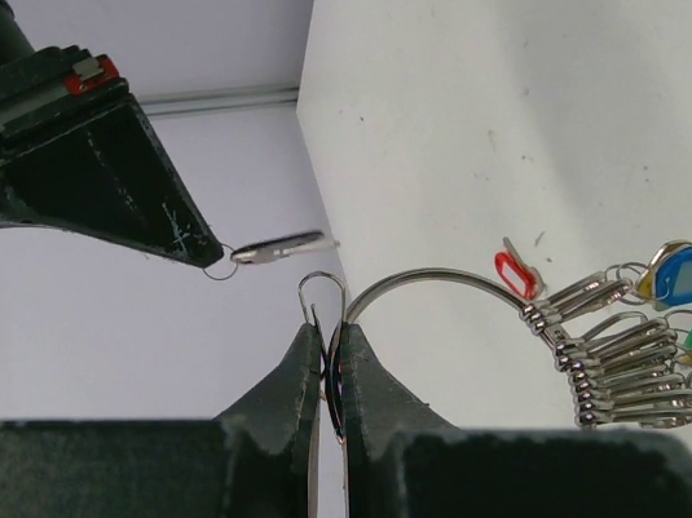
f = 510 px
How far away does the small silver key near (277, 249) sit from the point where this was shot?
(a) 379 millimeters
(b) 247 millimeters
b
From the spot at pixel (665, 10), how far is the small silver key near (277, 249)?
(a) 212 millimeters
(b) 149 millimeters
a
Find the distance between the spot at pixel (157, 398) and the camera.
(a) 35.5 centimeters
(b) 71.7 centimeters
b
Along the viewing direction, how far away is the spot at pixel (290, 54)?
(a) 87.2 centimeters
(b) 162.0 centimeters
a
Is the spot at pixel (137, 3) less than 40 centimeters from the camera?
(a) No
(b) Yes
a
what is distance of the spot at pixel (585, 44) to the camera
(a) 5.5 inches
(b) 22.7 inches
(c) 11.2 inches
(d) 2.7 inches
c
